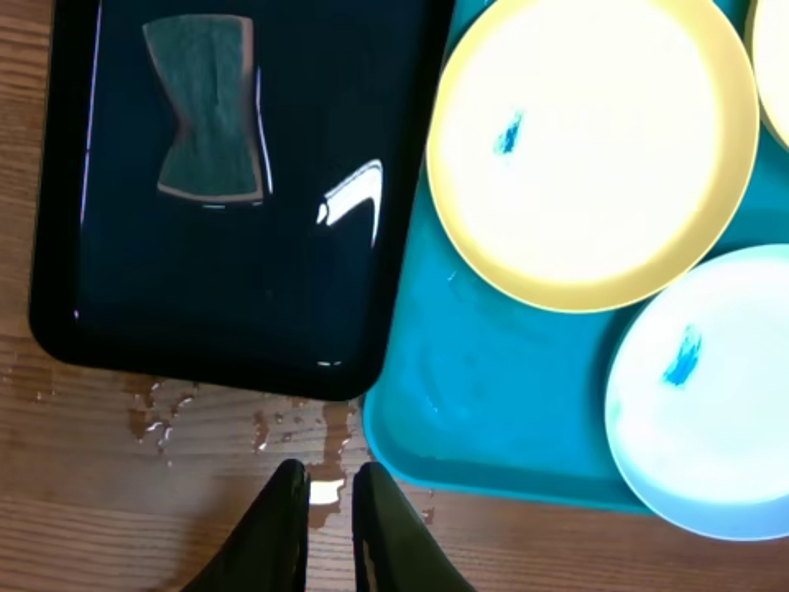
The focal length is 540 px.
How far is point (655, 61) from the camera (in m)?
0.30
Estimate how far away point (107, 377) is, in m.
0.32
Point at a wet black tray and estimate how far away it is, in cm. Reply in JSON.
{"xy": [230, 282], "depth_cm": 31.3}
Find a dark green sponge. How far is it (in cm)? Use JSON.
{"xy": [207, 107], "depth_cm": 27.0}
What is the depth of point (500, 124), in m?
0.30
